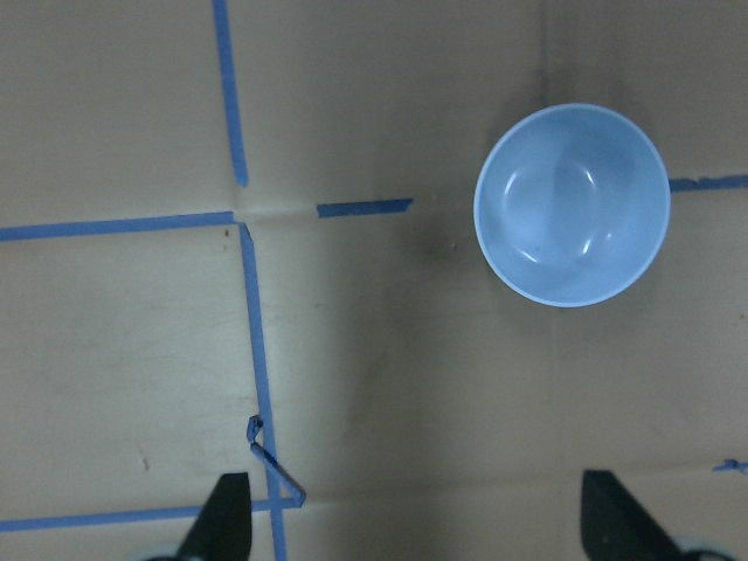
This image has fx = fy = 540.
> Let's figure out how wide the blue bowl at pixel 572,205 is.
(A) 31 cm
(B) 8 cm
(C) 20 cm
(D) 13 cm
(D)
